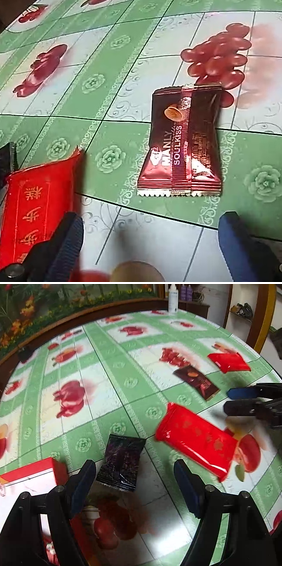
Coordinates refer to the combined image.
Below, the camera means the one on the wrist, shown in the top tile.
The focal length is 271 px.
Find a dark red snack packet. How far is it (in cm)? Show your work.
Position in the image: (180, 143)
Edge pixels: (149, 137), (218, 144)
Size in the image = sqrt((218 - 149)**2 + (144 - 137)**2) = 69 px
Real size ~ 4.1 cm
Depth = focal length * real size / size in the image = 271 * 4.1 / 69 = 16.1 cm
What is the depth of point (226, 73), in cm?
17.9
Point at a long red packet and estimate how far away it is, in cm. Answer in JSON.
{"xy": [36, 209], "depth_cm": 15.2}
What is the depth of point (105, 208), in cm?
15.5
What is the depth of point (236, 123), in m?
0.154
